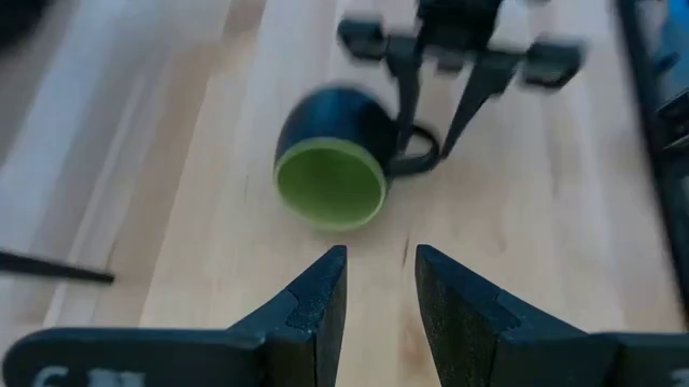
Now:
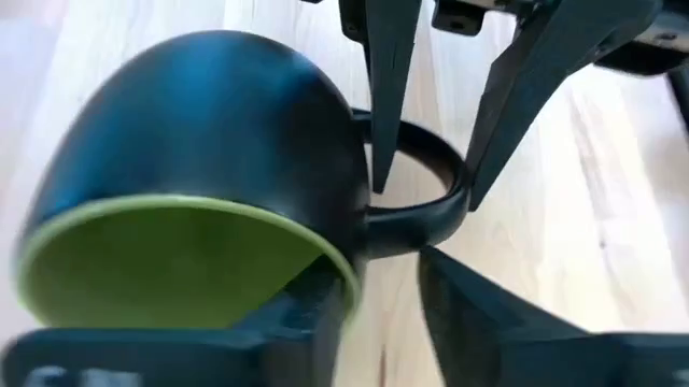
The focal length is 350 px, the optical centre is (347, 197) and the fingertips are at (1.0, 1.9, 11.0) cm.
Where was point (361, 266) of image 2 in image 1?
[390, 183]
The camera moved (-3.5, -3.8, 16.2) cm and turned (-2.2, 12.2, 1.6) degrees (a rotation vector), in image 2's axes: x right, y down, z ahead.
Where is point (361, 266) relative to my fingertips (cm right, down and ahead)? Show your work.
In image 1: (390, 183)
Lens distortion: small
With the camera's turn undone = (390, 183) rotated by (2.2, -12.2, -1.6) degrees = (315, 169)
Parallax in y = 169 - 266 = -97 px
Pixels from centre = 169 - 197 = -28 px
Depth = (focal length * move down - pixels from centre * move ahead) / parallax = (350 * (-3.8) - (-28) * 16.2) / (-97) = (-1330 - (-453.6)) / (-97) = -876.4 / (-97) = 9.0 cm
Right of the camera = (x - centre x) * depth / focal length = (361 - 347) * 9.0 / 350 = 0.4 cm
Down from the camera = (y - centre y) * depth / focal length = (266 - 197) * 9.0 / 350 = 1.8 cm
Offset = (right, down, depth) - fingertips = (0.4, 1.8, 9.0) - (1.0, 1.9, 11.0) = (-0.6, -0.1, -2.0) cm
Between the fingers? yes
